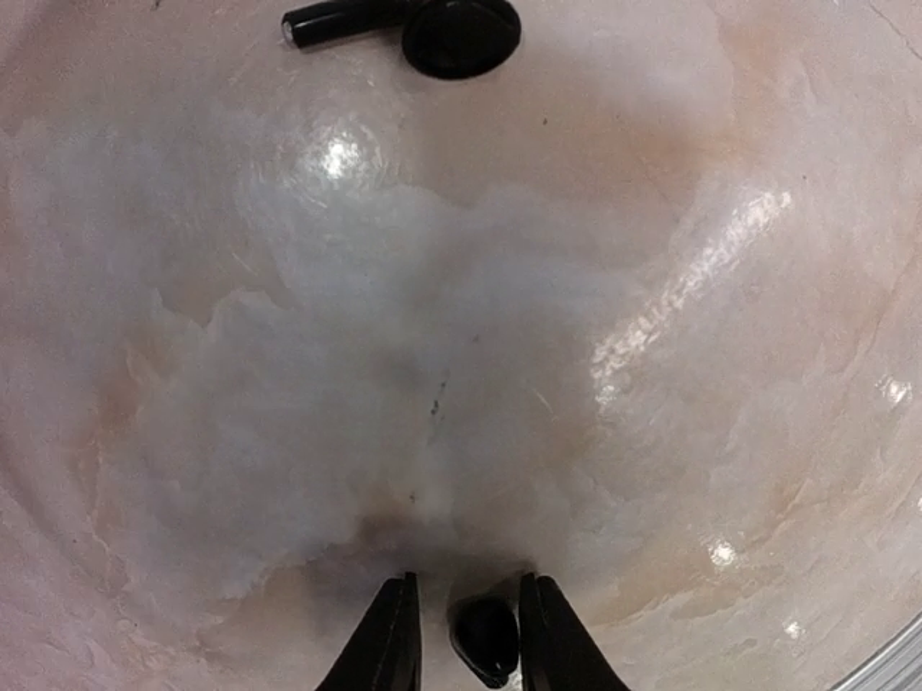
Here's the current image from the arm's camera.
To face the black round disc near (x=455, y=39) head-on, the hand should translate 0.2 cm left and 9.8 cm up.
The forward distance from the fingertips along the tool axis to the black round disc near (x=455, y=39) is 1.1 cm.
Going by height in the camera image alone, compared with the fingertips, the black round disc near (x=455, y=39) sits higher.
